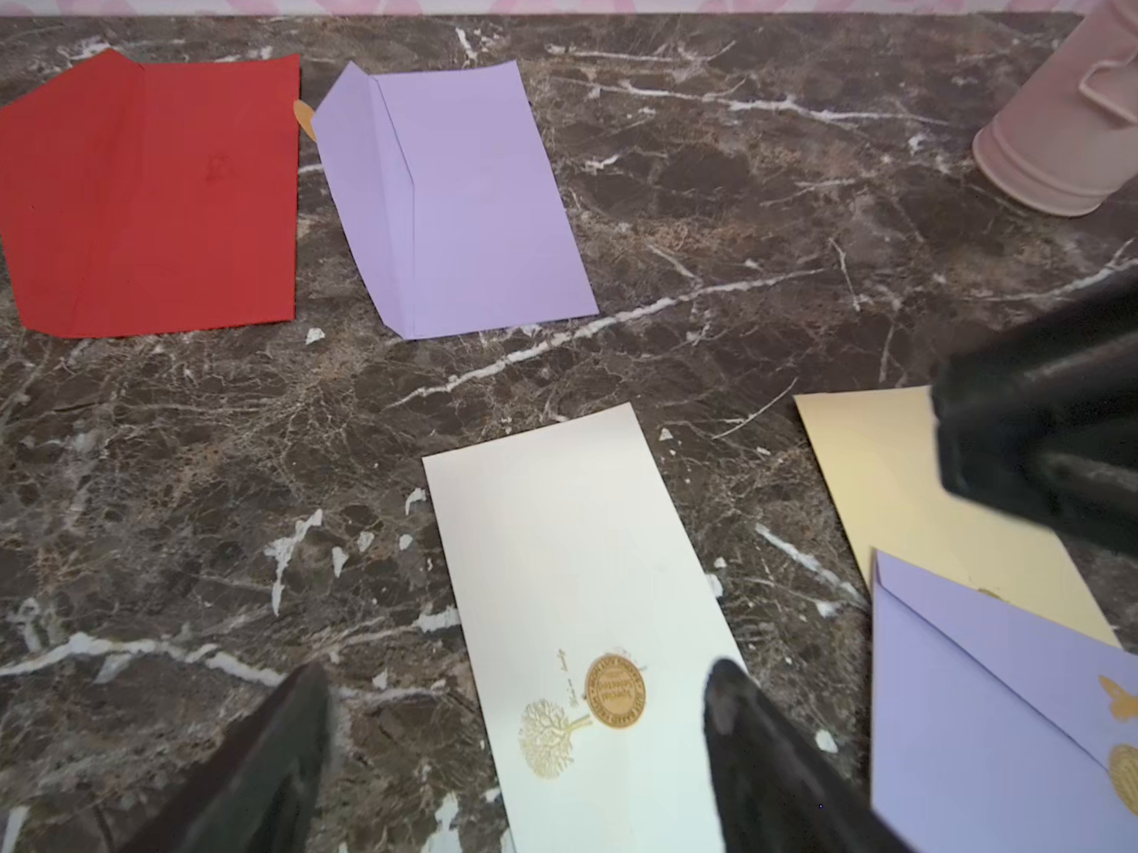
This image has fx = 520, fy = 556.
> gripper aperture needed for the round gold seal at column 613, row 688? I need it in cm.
2.5
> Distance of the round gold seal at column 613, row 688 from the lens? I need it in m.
0.211
